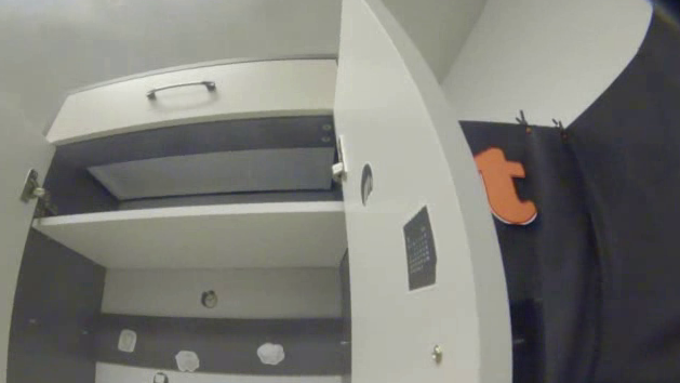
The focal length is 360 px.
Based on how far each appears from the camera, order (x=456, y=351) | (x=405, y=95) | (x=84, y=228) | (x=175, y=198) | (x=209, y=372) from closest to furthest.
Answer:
(x=456, y=351), (x=405, y=95), (x=84, y=228), (x=209, y=372), (x=175, y=198)

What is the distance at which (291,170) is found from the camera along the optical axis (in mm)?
622

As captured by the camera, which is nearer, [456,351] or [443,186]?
[456,351]

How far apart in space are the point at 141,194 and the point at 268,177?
27.8cm

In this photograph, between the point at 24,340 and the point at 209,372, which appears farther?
the point at 209,372

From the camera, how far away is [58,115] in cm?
46.3

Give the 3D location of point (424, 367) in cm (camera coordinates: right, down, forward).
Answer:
(4.4, 8.7, 13.8)

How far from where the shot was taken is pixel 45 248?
1.278 feet

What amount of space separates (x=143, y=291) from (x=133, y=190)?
240mm

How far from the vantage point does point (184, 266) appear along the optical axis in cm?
57.8

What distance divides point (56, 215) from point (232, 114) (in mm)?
340

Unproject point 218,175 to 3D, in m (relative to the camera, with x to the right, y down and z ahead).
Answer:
(-0.221, -0.038, 0.615)

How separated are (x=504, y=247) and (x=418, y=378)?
782 millimetres

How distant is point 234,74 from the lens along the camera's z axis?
0.529m

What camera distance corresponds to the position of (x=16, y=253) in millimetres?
311

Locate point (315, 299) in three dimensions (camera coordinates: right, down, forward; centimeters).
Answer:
(-4.1, 21.8, 59.2)

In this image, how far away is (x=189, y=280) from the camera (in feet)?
1.910

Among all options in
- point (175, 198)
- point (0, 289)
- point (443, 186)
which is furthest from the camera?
point (175, 198)

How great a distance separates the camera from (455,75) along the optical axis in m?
2.267

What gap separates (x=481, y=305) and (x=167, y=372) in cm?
60.1

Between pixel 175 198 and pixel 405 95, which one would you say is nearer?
pixel 405 95

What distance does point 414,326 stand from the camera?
162 mm

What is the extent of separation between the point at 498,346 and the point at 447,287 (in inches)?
1.48
